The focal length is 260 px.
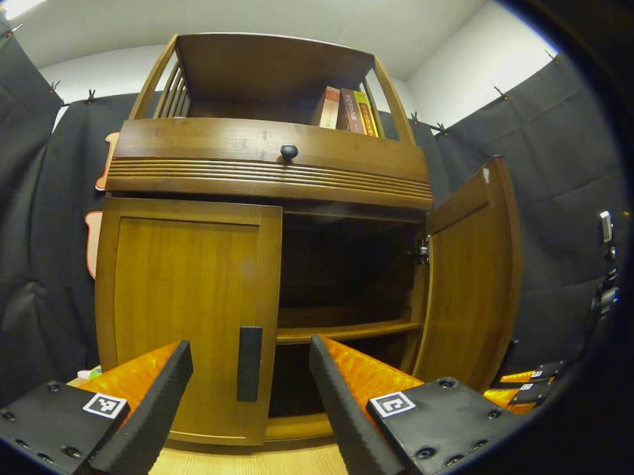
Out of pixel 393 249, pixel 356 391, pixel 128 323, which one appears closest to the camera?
pixel 356 391

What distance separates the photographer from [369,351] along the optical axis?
0.563 meters

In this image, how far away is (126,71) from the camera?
114.4 centimetres

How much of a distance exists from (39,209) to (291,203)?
39.84 inches

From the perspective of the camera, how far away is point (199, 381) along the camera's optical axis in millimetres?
289

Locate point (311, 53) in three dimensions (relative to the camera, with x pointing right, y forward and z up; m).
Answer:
(0.033, 0.558, 0.606)

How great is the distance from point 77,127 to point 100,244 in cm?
103.5

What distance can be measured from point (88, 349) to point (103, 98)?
1.407 meters

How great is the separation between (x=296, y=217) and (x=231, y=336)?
231 millimetres

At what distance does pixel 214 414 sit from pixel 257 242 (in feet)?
1.099

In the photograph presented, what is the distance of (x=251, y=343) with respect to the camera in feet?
0.990

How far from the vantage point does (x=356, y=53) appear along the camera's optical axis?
555mm

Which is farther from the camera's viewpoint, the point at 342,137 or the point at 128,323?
the point at 342,137

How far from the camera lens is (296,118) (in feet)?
2.690

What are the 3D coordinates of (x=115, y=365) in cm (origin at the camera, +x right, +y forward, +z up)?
(-28.3, 24.3, -23.5)

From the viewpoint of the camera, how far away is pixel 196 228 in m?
0.321

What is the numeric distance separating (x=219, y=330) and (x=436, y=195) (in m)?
1.221

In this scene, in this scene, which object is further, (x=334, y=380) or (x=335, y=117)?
(x=335, y=117)

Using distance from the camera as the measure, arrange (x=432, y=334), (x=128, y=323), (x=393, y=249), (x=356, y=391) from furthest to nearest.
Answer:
(x=393, y=249)
(x=432, y=334)
(x=128, y=323)
(x=356, y=391)

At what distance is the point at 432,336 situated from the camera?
0.378m

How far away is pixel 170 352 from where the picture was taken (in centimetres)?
11.3

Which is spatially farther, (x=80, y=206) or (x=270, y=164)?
(x=80, y=206)

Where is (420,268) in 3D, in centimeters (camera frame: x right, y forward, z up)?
(19.7, 44.0, -6.6)
